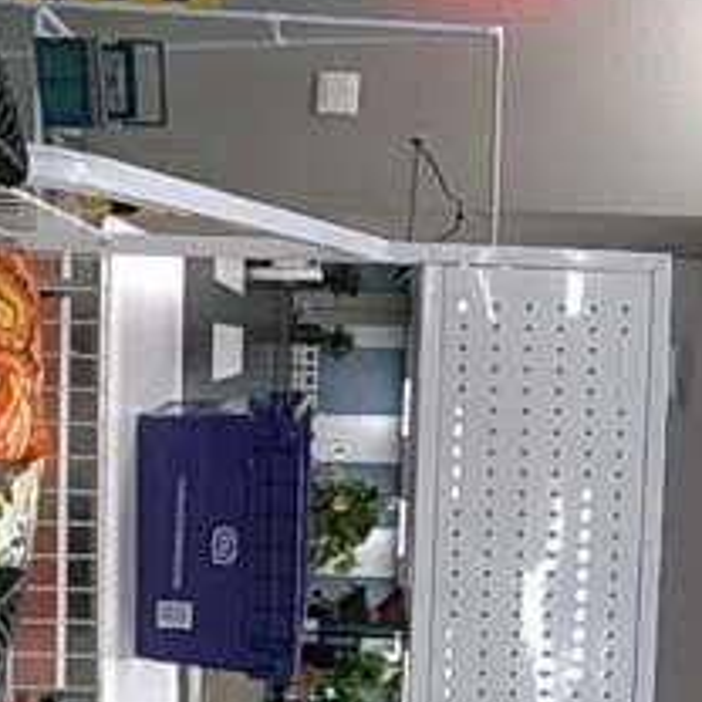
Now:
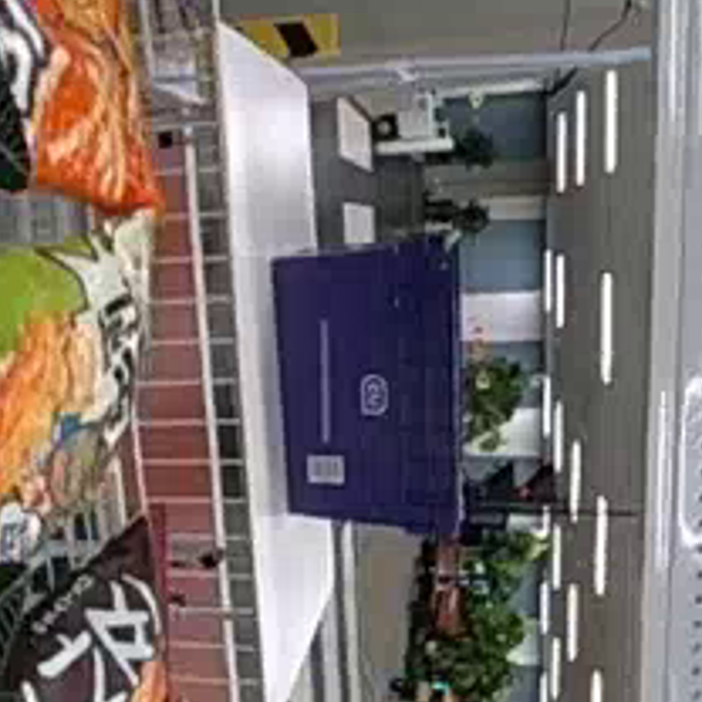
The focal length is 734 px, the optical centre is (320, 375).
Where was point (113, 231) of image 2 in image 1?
[13, 482]
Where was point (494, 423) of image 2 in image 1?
[349, 545]
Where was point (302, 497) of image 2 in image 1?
[149, 642]
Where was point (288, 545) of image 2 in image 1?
[134, 689]
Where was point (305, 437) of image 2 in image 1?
[156, 582]
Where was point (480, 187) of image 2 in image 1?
[347, 314]
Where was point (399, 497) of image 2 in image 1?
[242, 644]
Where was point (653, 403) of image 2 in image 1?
[414, 619]
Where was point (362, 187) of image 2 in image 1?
[234, 307]
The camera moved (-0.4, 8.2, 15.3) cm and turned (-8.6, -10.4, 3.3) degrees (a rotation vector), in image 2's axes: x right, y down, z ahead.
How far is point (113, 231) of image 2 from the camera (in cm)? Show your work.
Match in image 1: (13, 482)
Lens distortion: small
Corrected for the turn = (13, 482) rotated by (8.6, 10.4, -3.3) degrees = (166, 381)
Parallax in y = 381 - 231 = 150 px
Pixels from centre = 381 - 375 = 6 px
Depth = (focal length * move down - pixels from centre * move ahead) / parallax = (734 * 8.2 - 6 * 15.3) / 150 = (6018.8 - 91.8) / 150 = 5927 / 150 = 39.5 cm
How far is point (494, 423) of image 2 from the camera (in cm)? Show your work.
Match in image 1: (349, 545)
Lens distortion: small
Corrected for the turn = (349, 545) rotated by (8.6, 10.4, -3.3) degrees = (490, 429)
Parallax in y = 429 - 423 = 6 px, too small to triangulate
Depth by eye: about 852.1 cm
